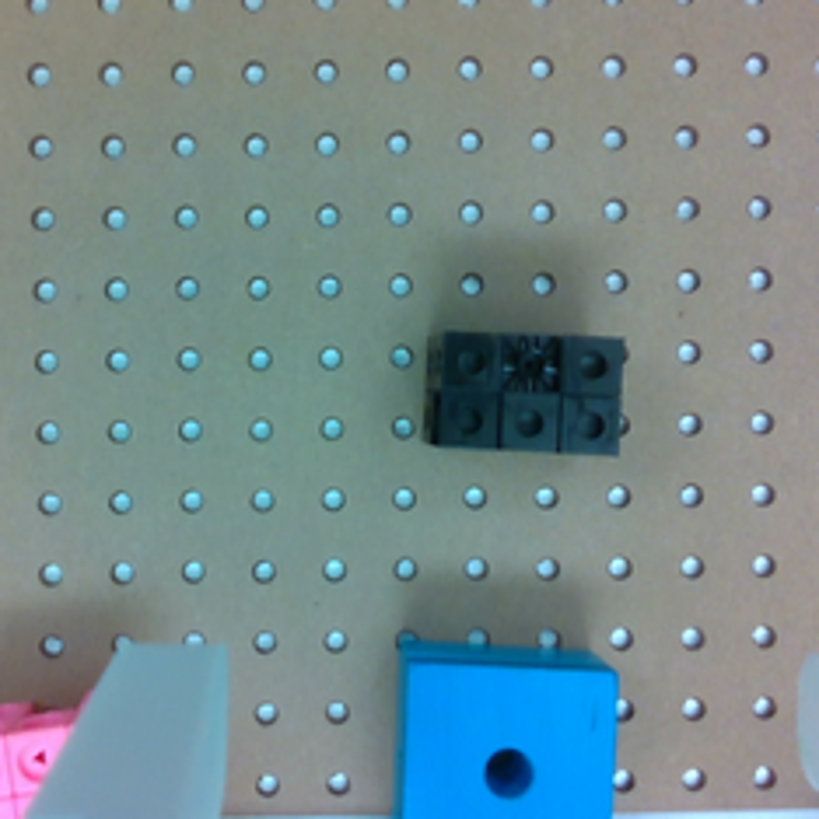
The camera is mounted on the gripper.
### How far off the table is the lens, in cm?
38.4

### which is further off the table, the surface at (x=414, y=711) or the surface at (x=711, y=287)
surface at (x=414, y=711)

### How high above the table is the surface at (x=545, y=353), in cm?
3.7

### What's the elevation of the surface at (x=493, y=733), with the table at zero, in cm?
3.1

